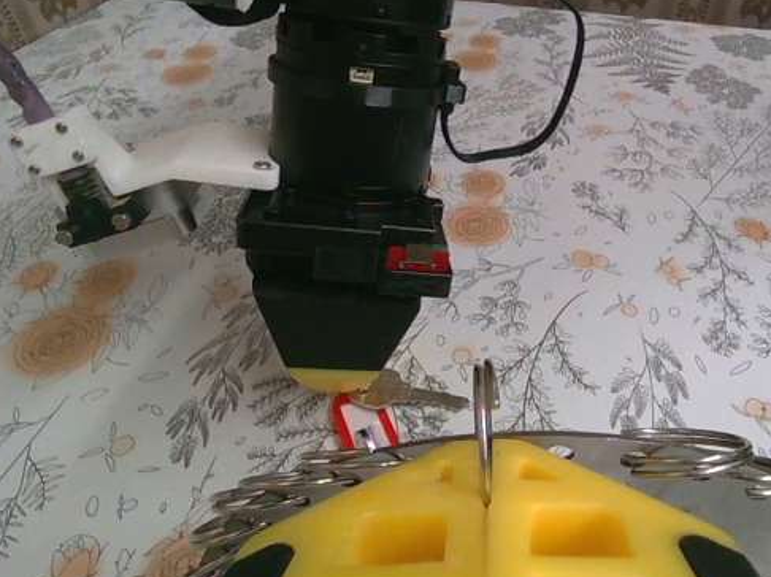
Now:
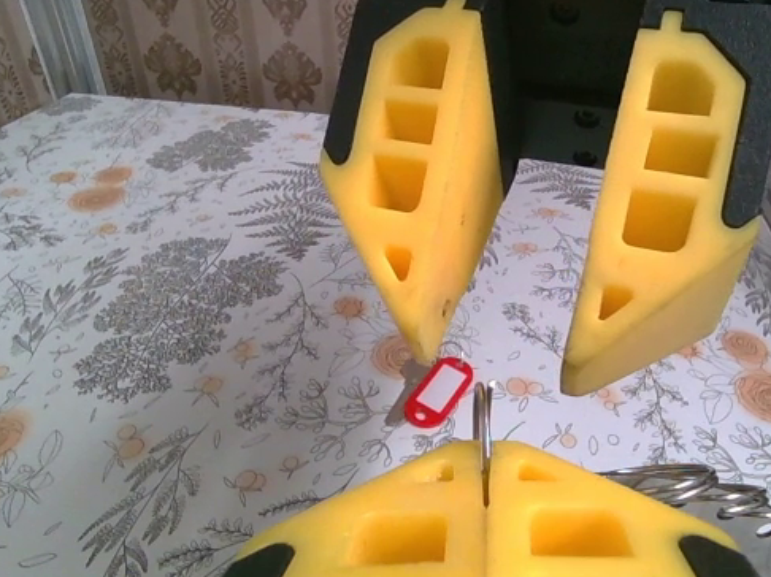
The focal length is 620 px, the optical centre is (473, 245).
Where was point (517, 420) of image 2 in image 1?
[581, 289]
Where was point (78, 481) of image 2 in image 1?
[182, 317]
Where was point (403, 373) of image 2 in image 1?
[471, 241]
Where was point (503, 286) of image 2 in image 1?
[574, 165]
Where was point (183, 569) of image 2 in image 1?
[273, 394]
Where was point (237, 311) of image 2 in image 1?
hidden
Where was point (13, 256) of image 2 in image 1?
[116, 124]
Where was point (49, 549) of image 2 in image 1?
[162, 368]
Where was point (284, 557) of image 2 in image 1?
on the gripper
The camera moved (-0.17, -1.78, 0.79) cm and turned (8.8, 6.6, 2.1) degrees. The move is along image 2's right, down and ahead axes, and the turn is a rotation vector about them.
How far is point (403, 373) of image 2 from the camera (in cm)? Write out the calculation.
Same point in image 1: (471, 241)
Lens distortion: small
Corrected for the turn = (471, 241) rotated by (-8.8, -6.6, -2.1) degrees = (400, 339)
Shift in y = 339 - 373 = -34 px
Pixels from centre = 339 - 245 = 94 px
Depth = (focal length * move down - pixels from centre * move ahead) / shift = (620 * (-1.78) - 94 * 0.79) / (-34) = (-1103.6 - 74.26) / (-34) = -1177.86 / (-34) = 34.6 cm
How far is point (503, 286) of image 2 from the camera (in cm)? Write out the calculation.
Same point in image 1: (574, 165)
Lens distortion: small
Corrected for the turn = (574, 165) rotated by (-8.8, -6.6, -2.1) degrees = (500, 259)
Shift in y = 259 - 286 = -27 px
Pixels from centre = 259 - 245 = 14 px
Depth = (focal length * move down - pixels from centre * move ahead) / shift = (620 * (-1.78) - 14 * 0.79) / (-27) = (-1103.6 - 11.06) / (-27) = -1114.66 / (-27) = 41.3 cm
